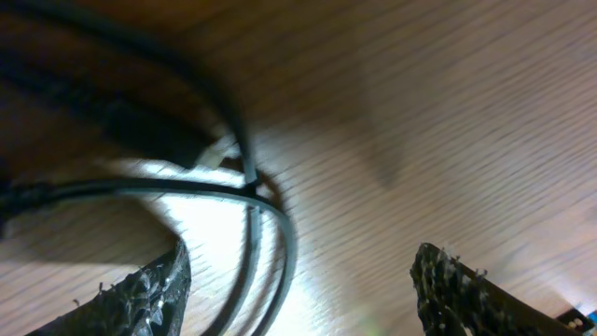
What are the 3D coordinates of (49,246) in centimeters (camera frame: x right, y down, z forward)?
(-6.6, 2.1, 8.0)

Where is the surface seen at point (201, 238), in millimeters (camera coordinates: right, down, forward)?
(-30, 23, 96)

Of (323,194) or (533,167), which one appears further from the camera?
(533,167)

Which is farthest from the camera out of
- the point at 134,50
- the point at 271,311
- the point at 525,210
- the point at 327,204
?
the point at 525,210

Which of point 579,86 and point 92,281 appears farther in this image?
point 579,86

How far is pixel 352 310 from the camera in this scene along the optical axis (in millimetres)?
153

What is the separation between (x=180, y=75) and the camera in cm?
6.9

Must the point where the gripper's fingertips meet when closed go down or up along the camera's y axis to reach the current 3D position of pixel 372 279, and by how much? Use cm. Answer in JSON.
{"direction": "down", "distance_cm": 1.9}

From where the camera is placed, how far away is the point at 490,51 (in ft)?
0.313

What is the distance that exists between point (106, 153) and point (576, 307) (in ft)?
1.419

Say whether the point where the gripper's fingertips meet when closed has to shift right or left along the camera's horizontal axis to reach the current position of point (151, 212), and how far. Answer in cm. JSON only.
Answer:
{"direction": "left", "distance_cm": 4.0}

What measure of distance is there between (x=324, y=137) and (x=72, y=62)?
63 millimetres

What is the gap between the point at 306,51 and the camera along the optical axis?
76mm

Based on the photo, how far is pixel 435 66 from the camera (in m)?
0.091

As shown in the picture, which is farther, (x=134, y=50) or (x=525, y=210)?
(x=525, y=210)

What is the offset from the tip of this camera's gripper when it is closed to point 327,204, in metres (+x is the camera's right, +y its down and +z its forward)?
(0.012, -0.021, 0.012)

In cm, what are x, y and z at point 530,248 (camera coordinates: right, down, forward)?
(14.7, 5.2, 18.8)

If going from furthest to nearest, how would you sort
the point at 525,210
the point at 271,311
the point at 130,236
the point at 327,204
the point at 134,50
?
the point at 525,210
the point at 271,311
the point at 327,204
the point at 130,236
the point at 134,50

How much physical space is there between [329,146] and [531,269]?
20.5cm

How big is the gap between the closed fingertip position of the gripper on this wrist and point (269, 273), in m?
0.024

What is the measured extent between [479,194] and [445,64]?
0.238ft

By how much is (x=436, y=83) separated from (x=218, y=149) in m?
0.070

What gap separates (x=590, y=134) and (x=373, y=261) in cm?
11.9

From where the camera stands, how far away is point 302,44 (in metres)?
0.074

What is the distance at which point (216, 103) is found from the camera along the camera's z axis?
0.075 m

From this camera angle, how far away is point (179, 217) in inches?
3.50

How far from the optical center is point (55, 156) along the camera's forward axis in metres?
0.069
